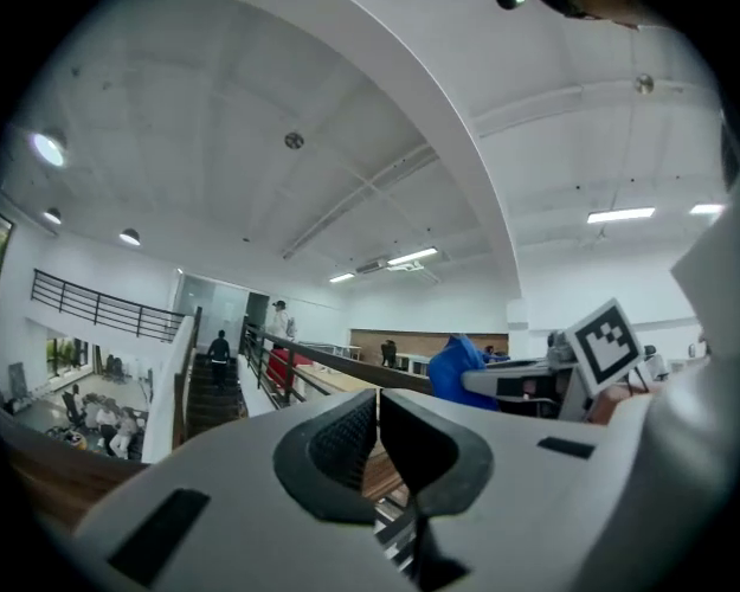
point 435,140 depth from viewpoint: 2.6 ft
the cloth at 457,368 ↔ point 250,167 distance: 12.9 ft
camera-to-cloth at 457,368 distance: 0.7 ft
